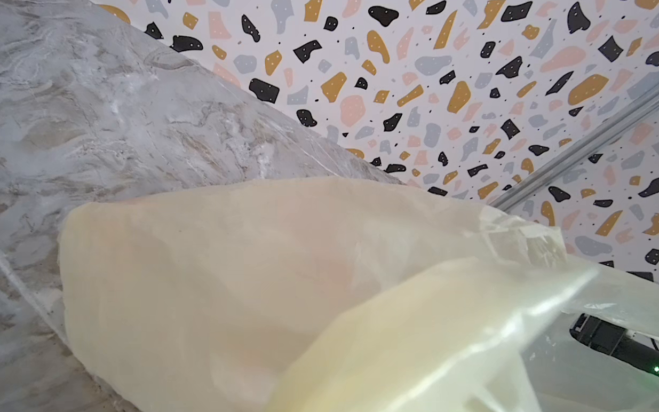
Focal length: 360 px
The 3D distance between point [499, 125] and point [483, 52] comes to 17.3 cm.
The direct distance between point [497, 26] and point [535, 164] works out to 36.6 cm.
Looking through the camera, point [535, 164] is about 92.5 cm away.
Point [609, 16] lies at a distance from point [251, 75] of about 60.4 cm.
